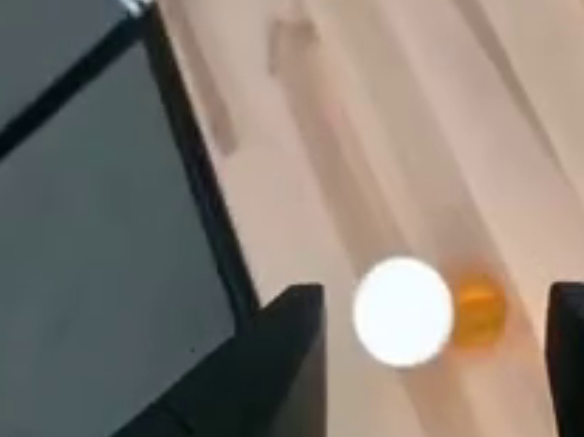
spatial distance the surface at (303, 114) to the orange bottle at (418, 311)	16.9 cm.
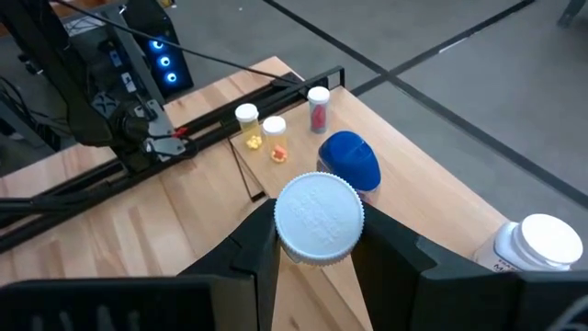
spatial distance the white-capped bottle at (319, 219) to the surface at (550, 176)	184.4 cm.
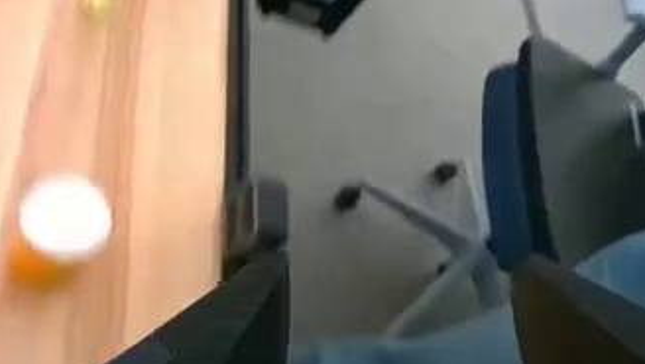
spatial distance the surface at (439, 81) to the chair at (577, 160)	92.4 cm.
